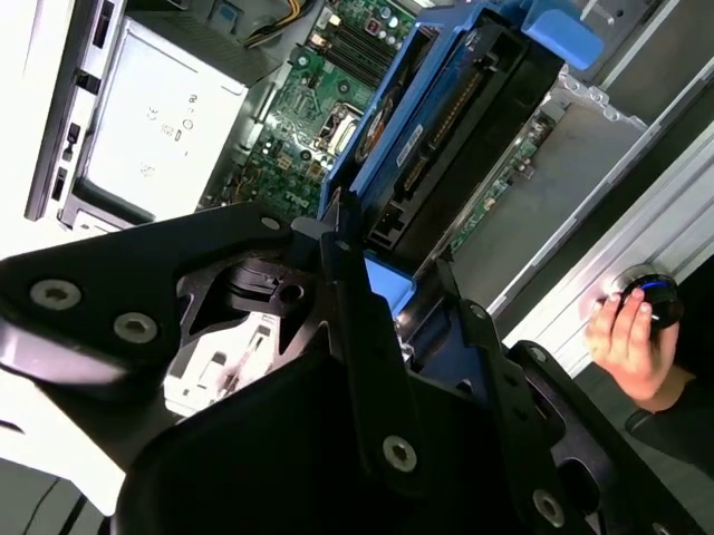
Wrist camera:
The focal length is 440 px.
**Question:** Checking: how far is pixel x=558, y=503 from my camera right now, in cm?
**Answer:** The camera is 7.1cm from pixel x=558, y=503.

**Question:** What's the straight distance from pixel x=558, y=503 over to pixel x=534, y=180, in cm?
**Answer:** Around 39.6cm.

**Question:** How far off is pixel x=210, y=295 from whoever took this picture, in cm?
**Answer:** It's roughly 10.2cm from the lens.

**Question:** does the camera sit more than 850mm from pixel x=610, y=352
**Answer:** No.

